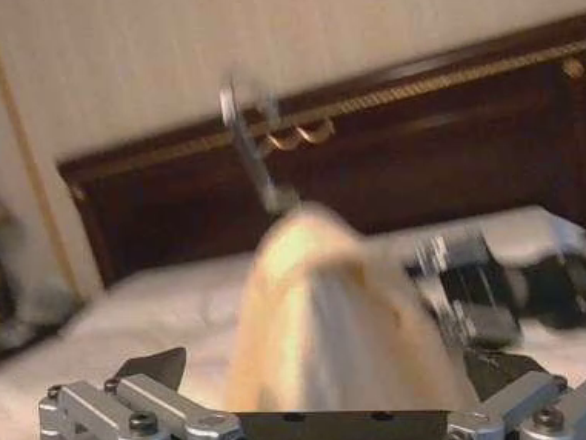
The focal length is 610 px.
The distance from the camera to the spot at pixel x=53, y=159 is 250 centimetres.
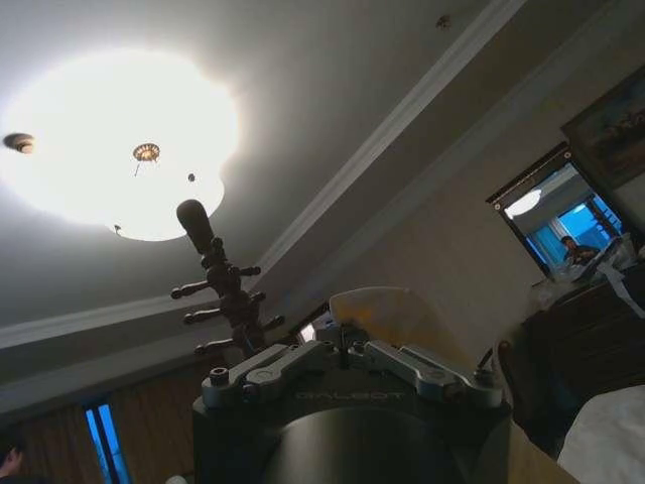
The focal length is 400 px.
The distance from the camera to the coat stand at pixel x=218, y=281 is 109 centimetres.
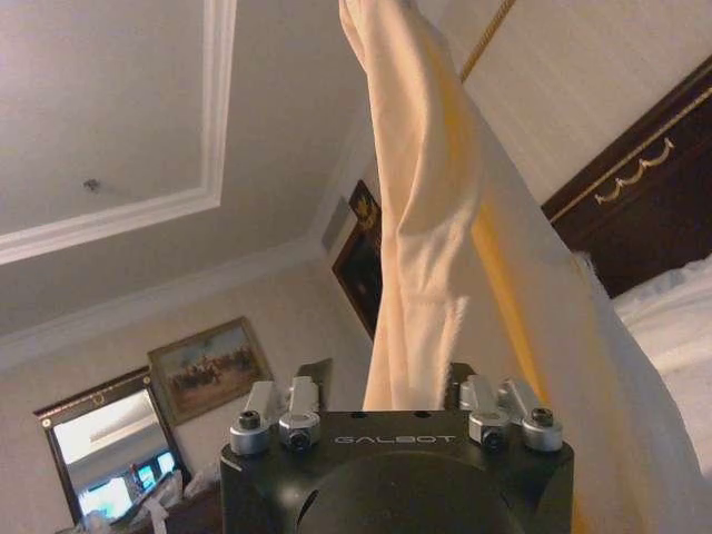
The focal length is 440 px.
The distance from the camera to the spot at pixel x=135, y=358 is 337 centimetres.
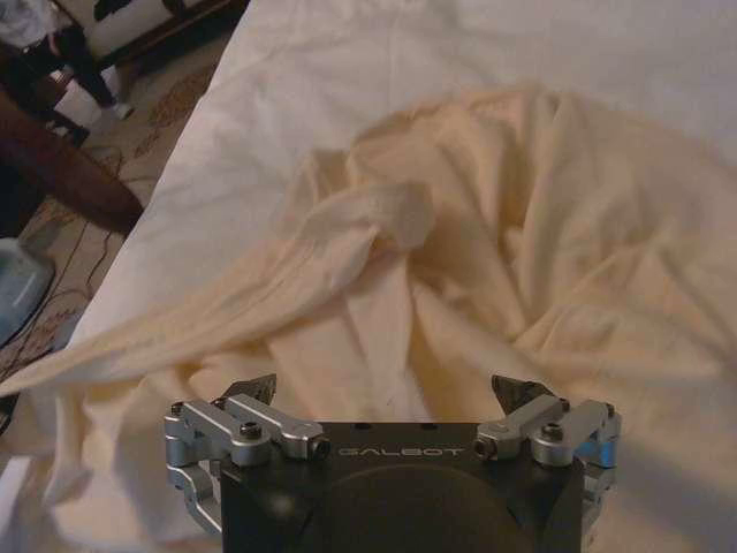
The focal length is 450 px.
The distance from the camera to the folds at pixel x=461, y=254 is 34 centimetres.
